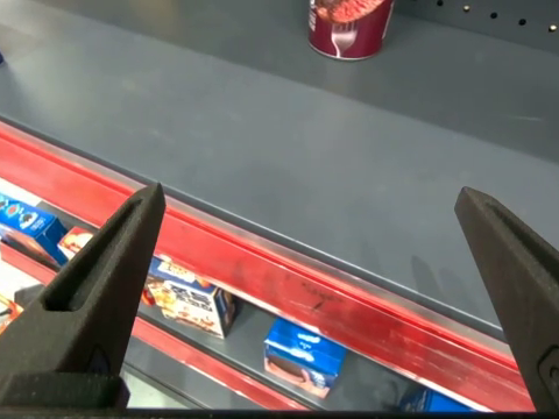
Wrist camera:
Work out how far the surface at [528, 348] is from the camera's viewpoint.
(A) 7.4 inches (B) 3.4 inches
(B)
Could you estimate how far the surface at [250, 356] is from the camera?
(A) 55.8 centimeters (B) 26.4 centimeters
(A)
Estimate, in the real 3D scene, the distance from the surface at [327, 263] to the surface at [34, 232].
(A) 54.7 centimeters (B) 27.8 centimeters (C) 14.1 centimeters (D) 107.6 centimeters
(A)
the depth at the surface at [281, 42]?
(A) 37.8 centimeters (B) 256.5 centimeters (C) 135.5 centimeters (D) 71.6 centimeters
(A)
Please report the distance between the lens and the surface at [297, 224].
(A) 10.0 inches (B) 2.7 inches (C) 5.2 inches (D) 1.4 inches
(A)
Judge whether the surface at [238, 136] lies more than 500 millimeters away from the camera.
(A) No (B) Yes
(A)
